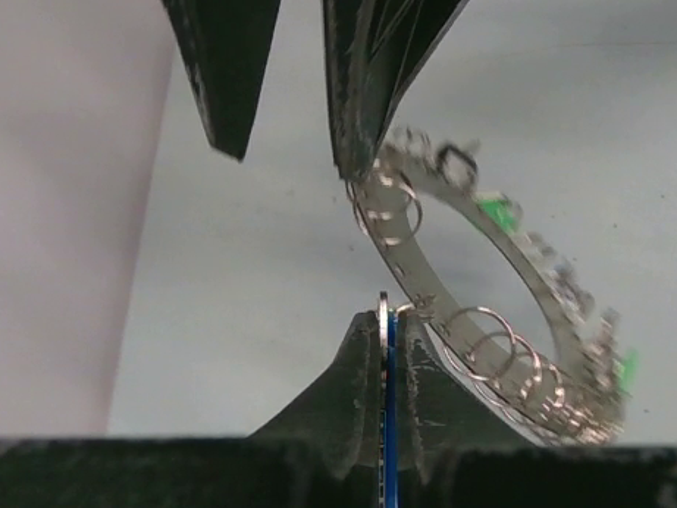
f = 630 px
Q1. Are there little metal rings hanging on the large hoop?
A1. Yes, there are several.

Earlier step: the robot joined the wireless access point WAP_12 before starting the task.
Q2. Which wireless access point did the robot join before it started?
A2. The robot joined access point WAP_12.

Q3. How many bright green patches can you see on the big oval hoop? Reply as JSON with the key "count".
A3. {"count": 2}

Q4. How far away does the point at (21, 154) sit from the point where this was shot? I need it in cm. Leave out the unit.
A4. 60.4

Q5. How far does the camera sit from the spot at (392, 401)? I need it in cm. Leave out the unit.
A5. 9.4

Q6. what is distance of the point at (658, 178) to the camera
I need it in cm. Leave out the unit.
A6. 40.8

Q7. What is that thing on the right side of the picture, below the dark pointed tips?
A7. It is a large metallic hoop with many small rings attached around it.

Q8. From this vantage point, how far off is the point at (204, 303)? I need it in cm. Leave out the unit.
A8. 65.4

